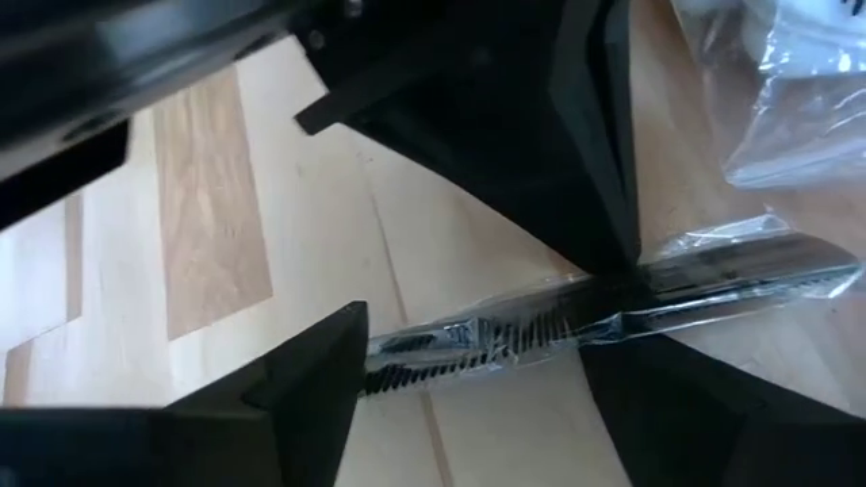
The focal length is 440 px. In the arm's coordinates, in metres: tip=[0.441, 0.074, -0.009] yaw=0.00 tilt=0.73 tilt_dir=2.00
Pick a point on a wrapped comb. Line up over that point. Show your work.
Wrapped comb: at (568, 325)
Going straight down, the gripper lands at: (476, 321)
Offset right in the image ≈ 0.022 m
Offset up in the image ≈ -0.002 m
Image right, in the arm's axes = (cos(yaw), sin(yaw)) = (cos(0.00), sin(0.00)) = (1.000, 0.000)
Image up, in the arm's axes = (-sin(yaw), cos(yaw)) = (0.000, 1.000)
Move = offset right · image right + offset up · image up = 0.022 · (1.000, 0.000) + (-0.002) · (0.000, 1.000) = (0.022, -0.002) m
Target = tip + move = (0.441, 0.074) + (0.022, -0.002) = (0.463, 0.072) m
Length of the move = √(0.022² + (-0.002)²) = 0.022 m
Lined up before moving (within 0.02 m)? 0.022 ≥ 0.02, so no
